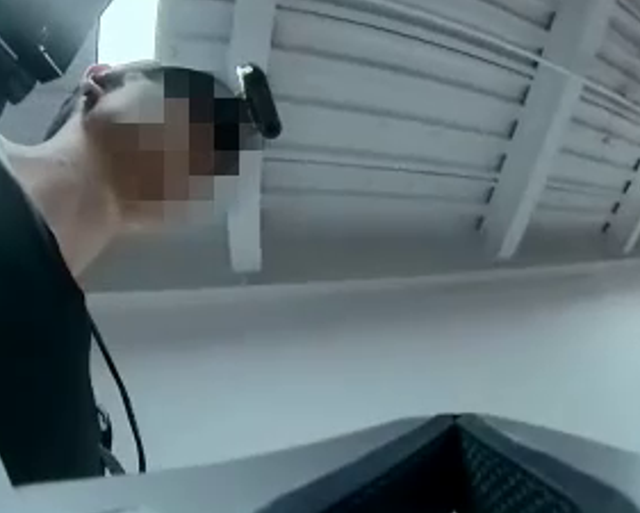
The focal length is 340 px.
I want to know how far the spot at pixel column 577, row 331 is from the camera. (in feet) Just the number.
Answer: 5.8
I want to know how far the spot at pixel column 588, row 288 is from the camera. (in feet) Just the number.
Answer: 7.1
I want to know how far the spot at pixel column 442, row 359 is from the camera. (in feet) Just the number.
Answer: 5.5
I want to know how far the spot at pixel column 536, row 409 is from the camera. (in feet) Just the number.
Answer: 4.5
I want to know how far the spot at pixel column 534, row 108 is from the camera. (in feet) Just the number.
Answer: 5.7
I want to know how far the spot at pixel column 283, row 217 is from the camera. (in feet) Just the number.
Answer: 6.9
